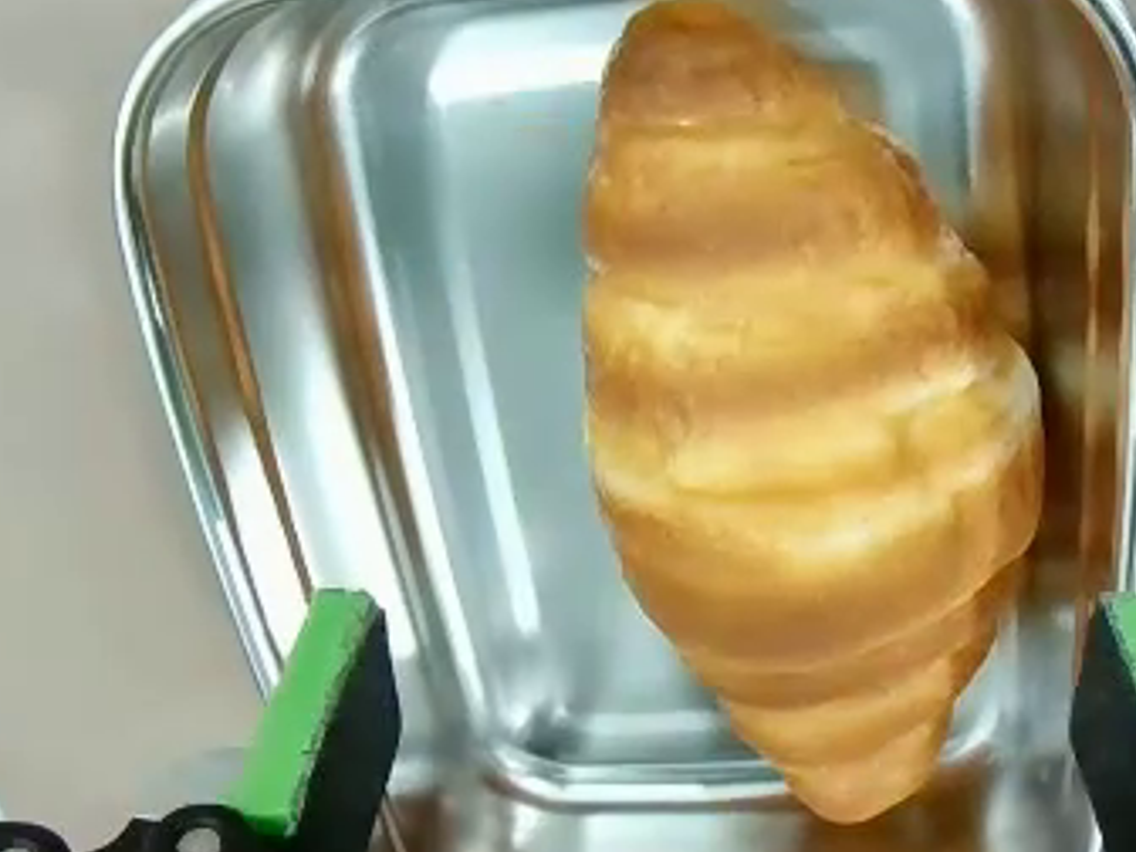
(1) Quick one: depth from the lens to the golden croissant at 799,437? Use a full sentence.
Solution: The estimated depth of the golden croissant at 799,437 from the camera is 6.4 inches.
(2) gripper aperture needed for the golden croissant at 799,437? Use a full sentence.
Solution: From the image, the width of the golden croissant at 799,437 is estimated at 2.6 inches.
